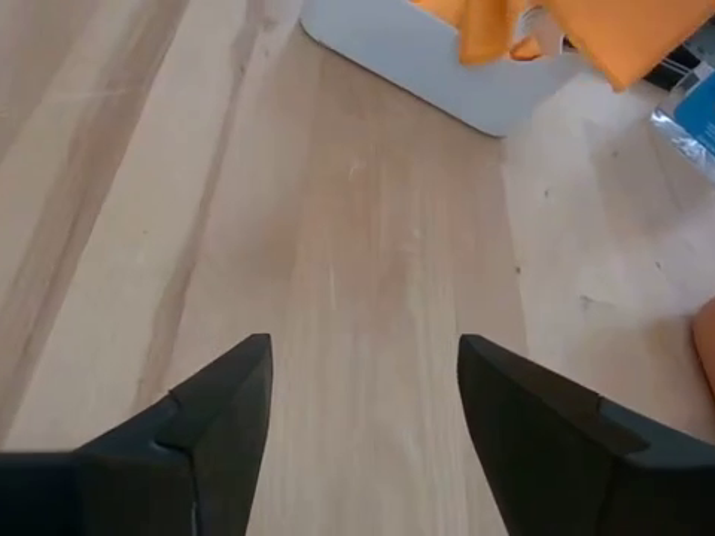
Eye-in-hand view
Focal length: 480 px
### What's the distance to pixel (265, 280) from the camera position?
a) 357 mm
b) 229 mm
b) 229 mm

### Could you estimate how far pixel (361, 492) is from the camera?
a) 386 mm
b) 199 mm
b) 199 mm

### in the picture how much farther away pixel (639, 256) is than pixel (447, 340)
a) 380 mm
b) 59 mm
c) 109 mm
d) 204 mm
c) 109 mm

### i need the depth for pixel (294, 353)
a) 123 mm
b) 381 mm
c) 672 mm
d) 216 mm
d) 216 mm

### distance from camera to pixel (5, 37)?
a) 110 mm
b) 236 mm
b) 236 mm

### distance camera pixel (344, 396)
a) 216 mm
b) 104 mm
a) 216 mm

